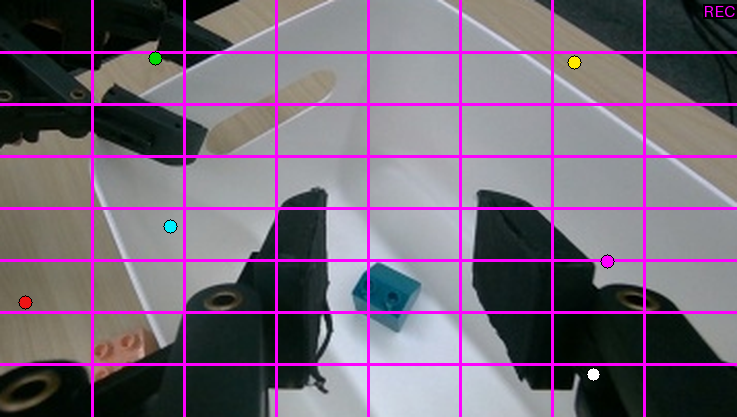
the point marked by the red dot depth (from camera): 0.307 m.
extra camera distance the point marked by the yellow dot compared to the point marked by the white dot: 0.332 m.
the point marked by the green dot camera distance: 0.425 m.
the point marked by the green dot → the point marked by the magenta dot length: 0.418 m.
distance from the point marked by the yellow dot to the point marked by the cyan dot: 0.363 m.
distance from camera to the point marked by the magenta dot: 0.224 m.
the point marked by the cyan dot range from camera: 0.233 m.
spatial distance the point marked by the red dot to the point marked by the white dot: 0.362 m.
